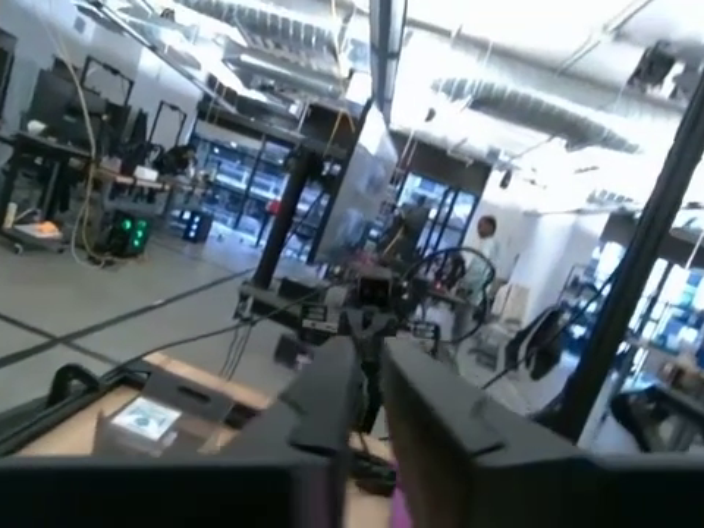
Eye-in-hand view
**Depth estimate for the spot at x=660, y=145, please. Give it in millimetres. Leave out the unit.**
4430

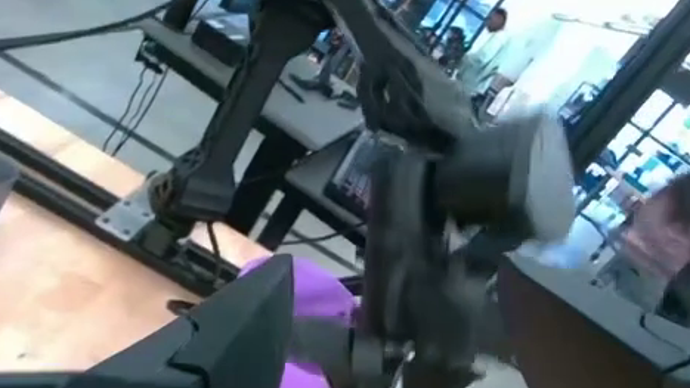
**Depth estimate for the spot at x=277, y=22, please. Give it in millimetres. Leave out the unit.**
510

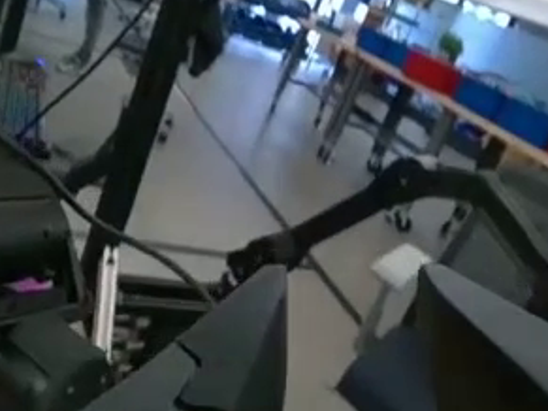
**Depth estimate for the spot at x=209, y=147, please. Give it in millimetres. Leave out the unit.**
4424

